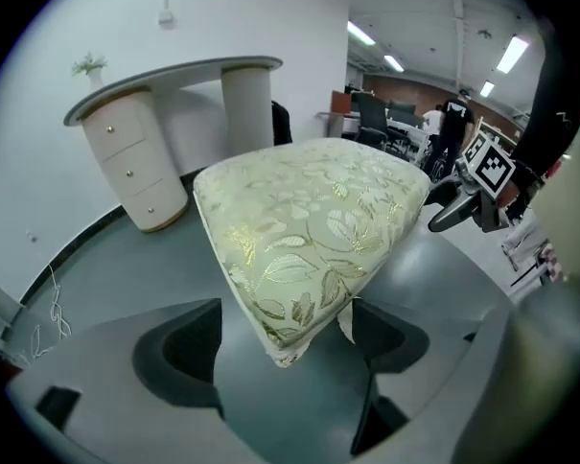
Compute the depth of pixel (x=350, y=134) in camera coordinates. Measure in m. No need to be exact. 1.34 m or so.
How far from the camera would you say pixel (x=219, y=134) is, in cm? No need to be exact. About 95 cm from the camera.
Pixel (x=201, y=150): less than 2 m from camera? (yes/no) Yes.
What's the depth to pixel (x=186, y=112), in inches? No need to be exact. The depth is 27 in.
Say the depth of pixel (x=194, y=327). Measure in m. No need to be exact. That's 0.07 m.
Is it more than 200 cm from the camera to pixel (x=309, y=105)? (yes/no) No.
